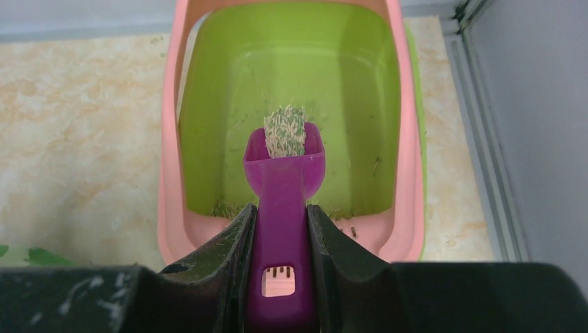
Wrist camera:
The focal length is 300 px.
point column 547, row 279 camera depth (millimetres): 33
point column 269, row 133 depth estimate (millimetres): 223
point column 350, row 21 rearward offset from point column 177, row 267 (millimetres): 335
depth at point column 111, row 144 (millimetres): 425
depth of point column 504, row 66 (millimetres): 440
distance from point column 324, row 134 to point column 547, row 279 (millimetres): 397
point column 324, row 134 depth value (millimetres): 425
